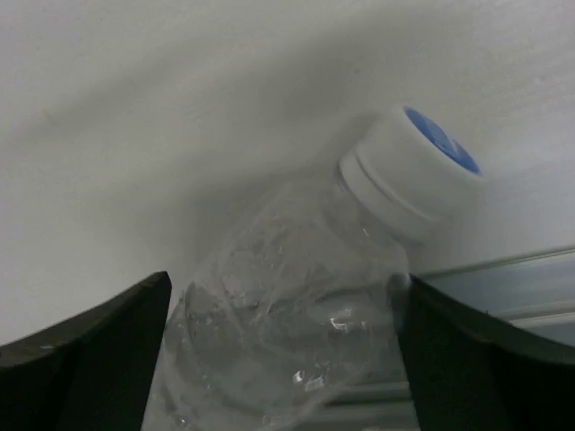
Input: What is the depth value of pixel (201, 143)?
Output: Roughly 16.0 centimetres.
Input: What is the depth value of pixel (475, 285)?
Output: Roughly 15.1 centimetres.
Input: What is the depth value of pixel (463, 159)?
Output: Roughly 9.6 centimetres.
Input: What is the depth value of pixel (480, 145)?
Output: Roughly 13.0 centimetres.
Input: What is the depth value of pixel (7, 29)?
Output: Roughly 16.5 centimetres.
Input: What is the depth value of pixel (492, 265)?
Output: Roughly 14.5 centimetres.
